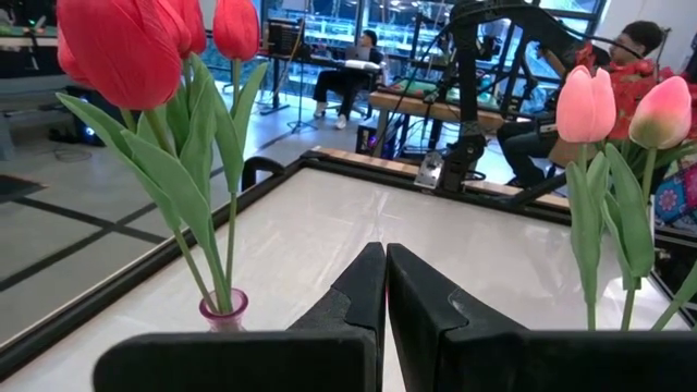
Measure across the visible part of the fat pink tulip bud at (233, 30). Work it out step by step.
Actual size ≈ 3.2 cm
Endpoints: (214, 30), (258, 30)
Size in pixels = 258 - 214 = 44 px
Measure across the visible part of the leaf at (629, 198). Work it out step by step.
Actual size ≈ 8.7 cm
Endpoints: (621, 156), (644, 277)
Size in pixels = √((644 - 621)² + (277 - 156)²) = 123 px
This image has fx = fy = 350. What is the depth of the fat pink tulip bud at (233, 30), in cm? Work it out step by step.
Distance = focal length × actual size / size in pixels = 350 × 3.2 / 44 = 25.5 cm
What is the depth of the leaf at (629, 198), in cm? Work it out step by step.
Distance = focal length × actual size / size in pixels = 350 × 8.7 / 123 = 24.8 cm
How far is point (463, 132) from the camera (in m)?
0.757
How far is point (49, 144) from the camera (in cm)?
294.1
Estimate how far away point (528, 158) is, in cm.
244.9
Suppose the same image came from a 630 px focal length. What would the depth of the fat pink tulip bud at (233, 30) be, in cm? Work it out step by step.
Distance = focal length × actual size / size in pixels = 630 × 3.2 / 44 = 45.8 cm
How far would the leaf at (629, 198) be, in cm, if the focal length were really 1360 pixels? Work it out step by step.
Distance = focal length × actual size / size in pixels = 1360 × 8.7 / 123 = 96.2 cm
